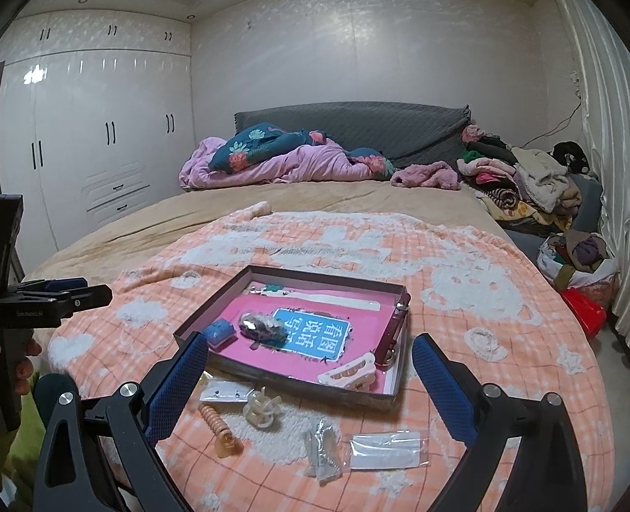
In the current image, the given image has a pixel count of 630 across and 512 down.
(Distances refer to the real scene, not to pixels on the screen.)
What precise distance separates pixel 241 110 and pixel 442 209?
91.54 inches

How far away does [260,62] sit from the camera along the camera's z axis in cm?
207.3

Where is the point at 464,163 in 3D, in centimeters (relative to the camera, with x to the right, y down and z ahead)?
(115.6, -72.6, 165.7)

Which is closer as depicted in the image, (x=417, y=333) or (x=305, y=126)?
(x=417, y=333)

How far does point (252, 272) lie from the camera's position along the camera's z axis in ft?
1.658

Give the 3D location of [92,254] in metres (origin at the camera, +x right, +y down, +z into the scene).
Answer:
(-0.858, -0.015, 0.718)

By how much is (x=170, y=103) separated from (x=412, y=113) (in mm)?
2479

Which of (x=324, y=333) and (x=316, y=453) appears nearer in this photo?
(x=316, y=453)

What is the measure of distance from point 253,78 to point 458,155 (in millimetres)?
2117

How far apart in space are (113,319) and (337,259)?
51.8 cm

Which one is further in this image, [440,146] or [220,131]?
[220,131]

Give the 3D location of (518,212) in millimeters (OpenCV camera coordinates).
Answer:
(1272, -282, 1225)

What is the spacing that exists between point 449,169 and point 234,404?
1.778 m

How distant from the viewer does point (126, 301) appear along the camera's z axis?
447 millimetres

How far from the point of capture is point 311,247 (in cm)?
65.7

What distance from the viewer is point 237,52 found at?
207.1 cm

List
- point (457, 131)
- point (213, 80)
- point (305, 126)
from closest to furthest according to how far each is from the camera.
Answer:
point (457, 131) < point (305, 126) < point (213, 80)

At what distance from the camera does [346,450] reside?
210mm

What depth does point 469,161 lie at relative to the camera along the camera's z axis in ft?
4.921

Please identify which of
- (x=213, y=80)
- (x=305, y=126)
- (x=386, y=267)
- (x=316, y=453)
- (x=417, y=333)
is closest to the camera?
(x=316, y=453)

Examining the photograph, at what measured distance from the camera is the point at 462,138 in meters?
1.657

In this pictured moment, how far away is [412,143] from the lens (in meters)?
1.837

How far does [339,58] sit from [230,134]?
1411 mm
